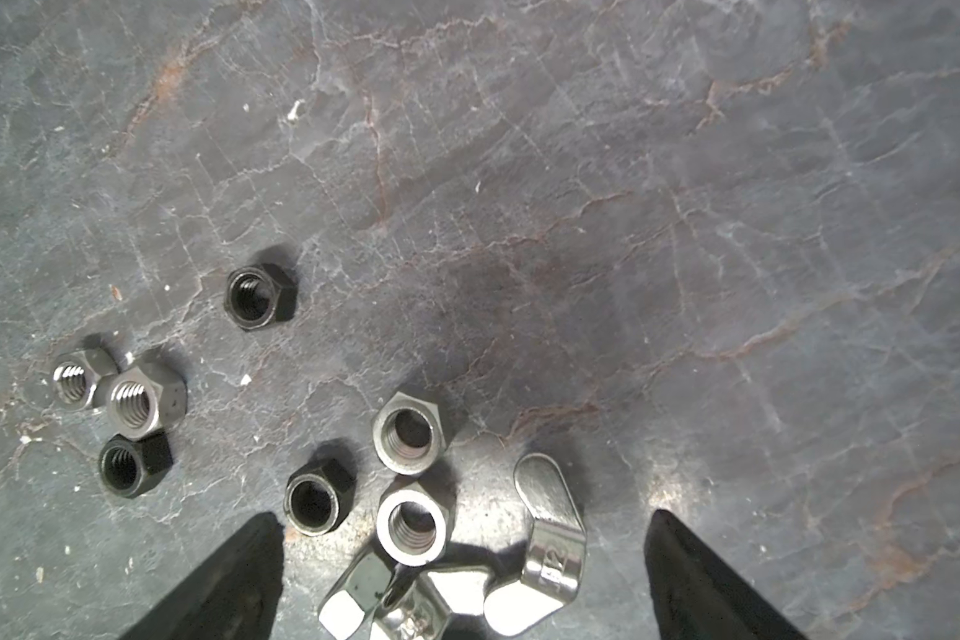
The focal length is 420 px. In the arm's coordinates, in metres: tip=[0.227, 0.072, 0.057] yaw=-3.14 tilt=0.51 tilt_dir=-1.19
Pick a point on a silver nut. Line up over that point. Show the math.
Silver nut: at (145, 406)
Where the gripper would land: (487, 463)
Error right in the image ≈ -0.135 m
Error up in the image ≈ 0.013 m
Image right, in the arm's axes = (cos(yaw), sin(yaw)) = (cos(-3.14), sin(-3.14)) = (-1.000, -0.002)
Image up, in the arm's axes = (-sin(yaw), cos(yaw)) = (0.002, -1.000)
Move = error right × image right + error up × image up = -0.135 × (-1.000, -0.002) + 0.013 × (0.002, -1.000) = (0.135, -0.013) m
Goal = tip + move = (0.227, 0.072) + (0.135, -0.013) = (0.362, 0.059) m
Length of the move = √(0.135² + (-0.013)²) = 0.136 m
Lined up before moving (within 0.02 m)? 0.136 ≥ 0.02, so no
